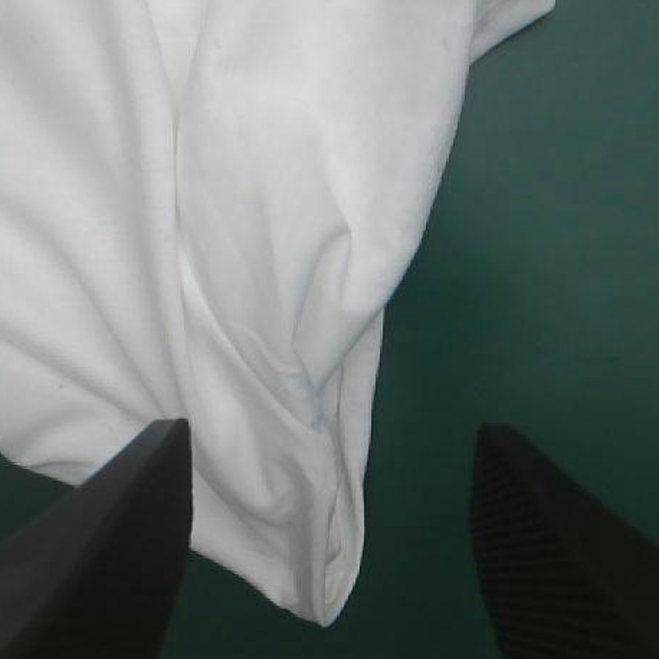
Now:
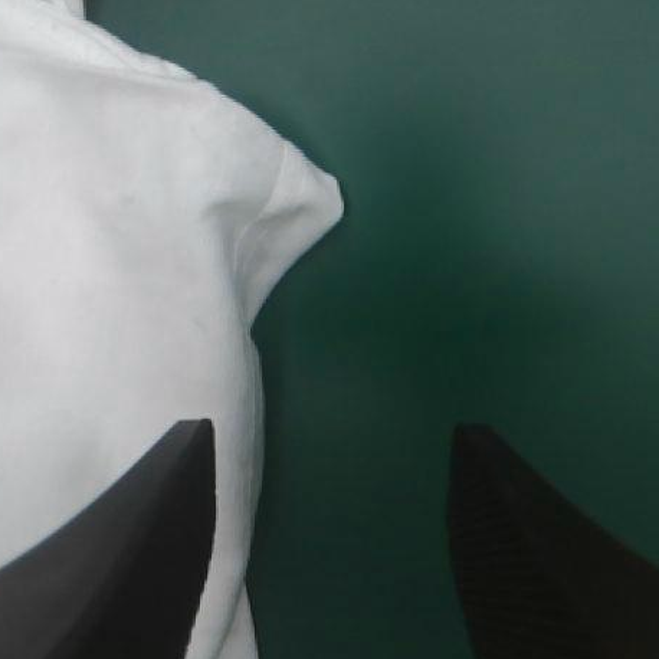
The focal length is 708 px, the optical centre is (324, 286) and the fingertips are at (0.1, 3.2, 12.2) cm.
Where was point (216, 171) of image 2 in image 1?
out of view
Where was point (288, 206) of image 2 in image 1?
out of view
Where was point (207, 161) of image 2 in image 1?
out of view
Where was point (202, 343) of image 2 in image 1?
[442, 61]
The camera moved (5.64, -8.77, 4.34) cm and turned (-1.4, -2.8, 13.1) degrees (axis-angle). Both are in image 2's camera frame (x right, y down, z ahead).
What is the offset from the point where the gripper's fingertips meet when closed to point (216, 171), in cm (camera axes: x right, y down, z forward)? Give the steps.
In image 1: out of view, so can't triangulate
Depth by eye: about 15.7 cm
Right of the camera = (x - centre x) * depth / focal length = (216 - 324) * 15.7 / 708 = -2.4 cm
Down from the camera = (y - centre y) * depth / focal length = (171 - 286) * 15.7 / 708 = -2.6 cm
From the fingertips = (right, down, depth) - fingertips = (-2.4, -2.6, 15.7) - (0.1, 3.2, 12.2) = (-2.5, -5.8, 3.5) cm
Between the fingers? no
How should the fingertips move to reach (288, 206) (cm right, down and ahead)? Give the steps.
In image 1: out of view, so can't triangulate
Depth by eye: about 16.7 cm
Right of the camera = (x - centre x) * depth / focal length = (288 - 324) * 16.7 / 708 = -0.8 cm
Down from the camera = (y - centre y) * depth / focal length = (206 - 286) * 16.7 / 708 = -1.9 cm
From the fingertips = (right, down, depth) - fingertips = (-0.8, -1.9, 16.7) - (0.1, 3.2, 12.2) = (-0.9, -5.1, 4.5) cm
Between the fingers? no
